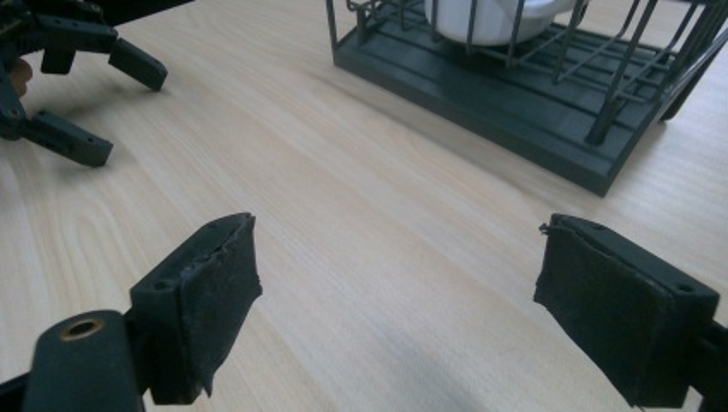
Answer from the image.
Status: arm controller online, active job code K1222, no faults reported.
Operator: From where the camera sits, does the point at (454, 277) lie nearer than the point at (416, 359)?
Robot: no
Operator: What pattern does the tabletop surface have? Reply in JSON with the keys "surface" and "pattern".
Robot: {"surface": "tabletop", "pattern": "wood grain"}
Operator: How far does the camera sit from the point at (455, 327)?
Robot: 15.7 centimetres
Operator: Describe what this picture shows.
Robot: An open black gripper is over a light wood-grain table, with a dark wire rack holding a white dish at the top right and another black gripper-like device at the upper left.
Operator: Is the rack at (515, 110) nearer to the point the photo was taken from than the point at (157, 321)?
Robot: no
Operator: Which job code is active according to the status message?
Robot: The active job code is K1222.
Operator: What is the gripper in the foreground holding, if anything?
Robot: Nothing, its jaws are empty.
